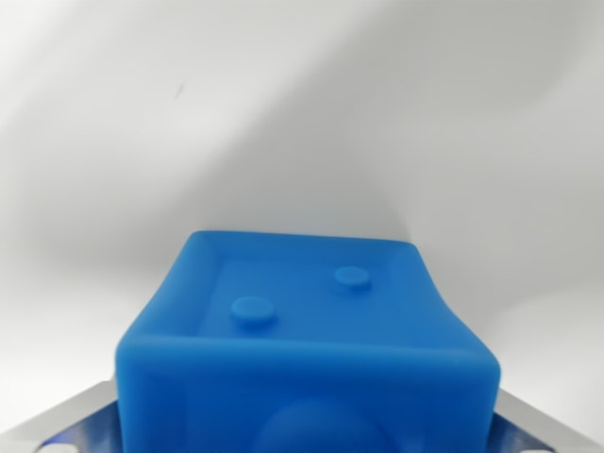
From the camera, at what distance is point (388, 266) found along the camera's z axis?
3.98 inches

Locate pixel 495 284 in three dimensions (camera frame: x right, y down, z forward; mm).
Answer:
(45, 14, 116)

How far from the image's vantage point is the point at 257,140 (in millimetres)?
106

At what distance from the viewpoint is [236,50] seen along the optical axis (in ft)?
0.33

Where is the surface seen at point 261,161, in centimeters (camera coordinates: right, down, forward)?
(-1.1, -1.5, 10.8)

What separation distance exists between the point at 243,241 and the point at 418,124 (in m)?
0.05

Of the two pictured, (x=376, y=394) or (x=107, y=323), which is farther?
(x=107, y=323)

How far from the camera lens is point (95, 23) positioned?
0.325 feet

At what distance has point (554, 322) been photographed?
11.9 centimetres

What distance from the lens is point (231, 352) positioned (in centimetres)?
7.1

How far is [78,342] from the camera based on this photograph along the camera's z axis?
122mm

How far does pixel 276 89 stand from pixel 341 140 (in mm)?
18

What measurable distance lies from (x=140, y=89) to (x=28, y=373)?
0.262ft

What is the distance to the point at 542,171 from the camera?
4.25 inches

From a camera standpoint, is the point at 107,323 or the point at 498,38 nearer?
the point at 498,38

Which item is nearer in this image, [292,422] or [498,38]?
[292,422]

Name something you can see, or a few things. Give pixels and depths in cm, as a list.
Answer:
- blue cube (307,349): 7.2 cm

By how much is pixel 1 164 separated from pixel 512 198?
11.6cm
